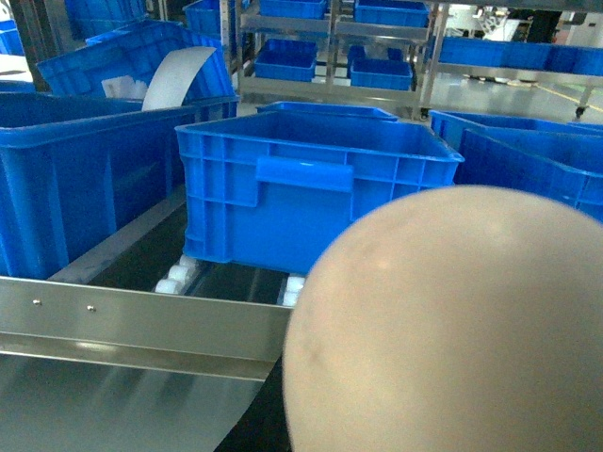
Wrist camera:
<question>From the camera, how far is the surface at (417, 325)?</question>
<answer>In camera coordinates, the surface at (417, 325) has a depth of 6.4 cm.</answer>
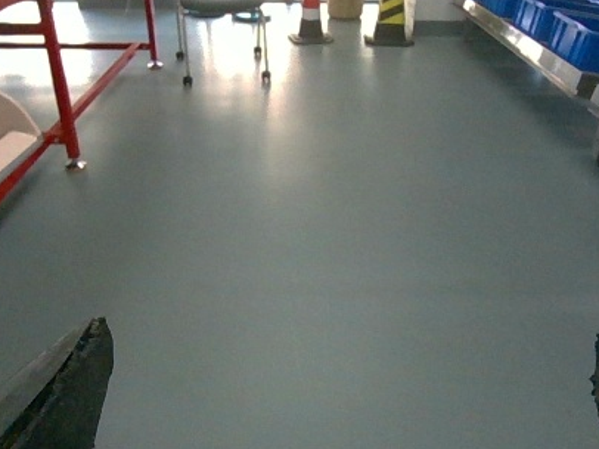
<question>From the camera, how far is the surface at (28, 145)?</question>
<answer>In camera coordinates, the surface at (28, 145) has a depth of 34.2 cm.</answer>
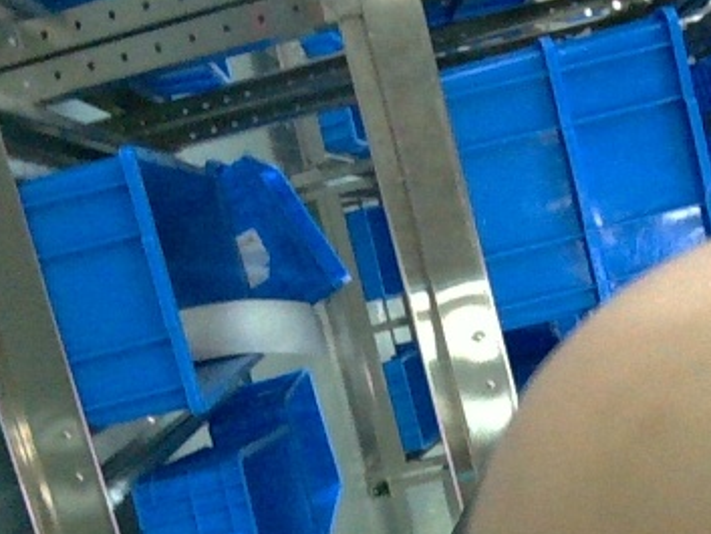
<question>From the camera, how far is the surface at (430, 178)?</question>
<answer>In camera coordinates, the surface at (430, 178) has a depth of 99.6 cm.</answer>
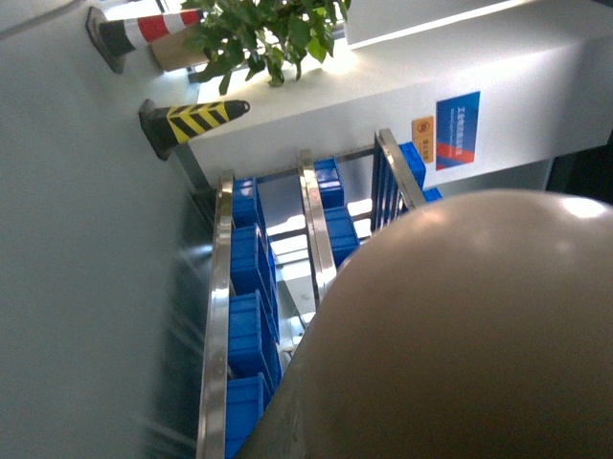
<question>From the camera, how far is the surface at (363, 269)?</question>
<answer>In camera coordinates, the surface at (363, 269) has a depth of 9.0 cm.</answer>
